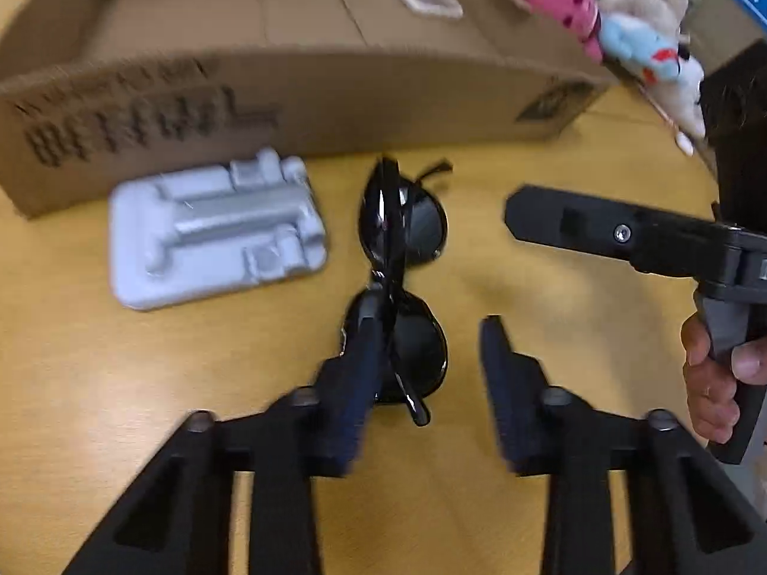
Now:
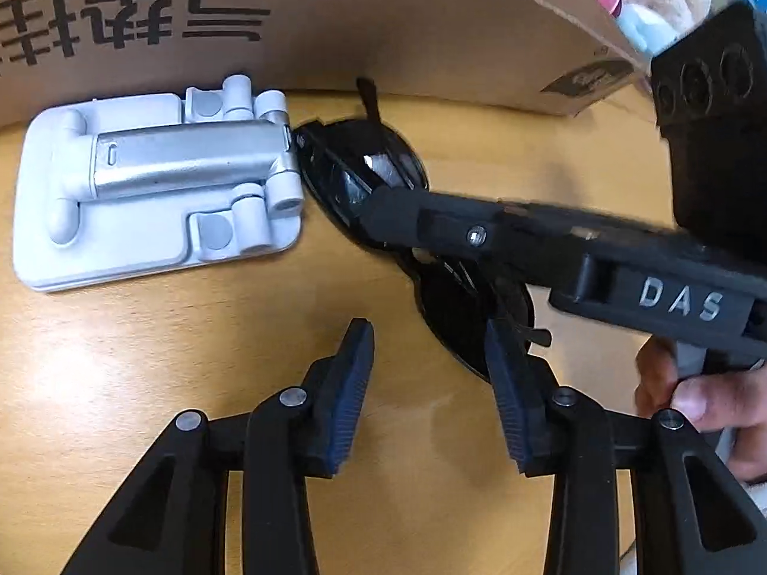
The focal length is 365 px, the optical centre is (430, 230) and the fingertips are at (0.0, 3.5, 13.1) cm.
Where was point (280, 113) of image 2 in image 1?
[301, 172]
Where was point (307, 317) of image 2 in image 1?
[338, 318]
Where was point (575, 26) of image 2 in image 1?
[529, 70]
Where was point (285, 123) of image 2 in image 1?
[306, 180]
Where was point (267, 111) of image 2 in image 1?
[292, 172]
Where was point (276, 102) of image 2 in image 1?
[297, 164]
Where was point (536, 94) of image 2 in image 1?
[512, 124]
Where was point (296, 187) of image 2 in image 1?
[319, 225]
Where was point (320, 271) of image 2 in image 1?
[345, 284]
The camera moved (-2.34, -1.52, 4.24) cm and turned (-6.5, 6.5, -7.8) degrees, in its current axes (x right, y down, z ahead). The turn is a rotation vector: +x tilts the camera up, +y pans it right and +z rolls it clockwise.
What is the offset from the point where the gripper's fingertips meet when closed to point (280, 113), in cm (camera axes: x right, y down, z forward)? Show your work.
Match in image 1: (301, 172)
Lens distortion: too large to triangulate
Depth ≈ 11.5 cm
Right of the camera ≈ -5.3 cm
Down from the camera ≈ -4.1 cm
Offset = (right, down, depth) - fingertips = (-5.3, -4.1, 11.5) - (0.0, 3.5, 13.1) = (-5.3, -7.6, -1.6) cm
If I closed now, would that point be between the fingertips? no
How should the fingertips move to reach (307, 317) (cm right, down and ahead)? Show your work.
Match in image 1: (338, 318)
Lens distortion: small
Without the rotation = (338, 318) rotated by (6.5, -6.5, 7.8) degrees = (286, 261)
Shift in y = 261 - 317 = -56 px
Pixels from centre = 261 - 230 = 31 px
Depth = (focal length * move down - pixels from centre * move ahead) / shift = (365 * (-1.52) - 31 * 4.24) / (-56) = (-554.8 - 131.44) / (-56) = -686.24 / (-56) = 12.3 cm
Right of the camera ≈ -4.4 cm
Down from the camera ≈ 3.1 cm
Offset = (right, down, depth) - fingertips = (-4.4, 3.1, 12.3) - (0.0, 3.5, 13.1) = (-4.4, -0.4, -0.8) cm
If I closed now, would that point be between the fingertips? maybe
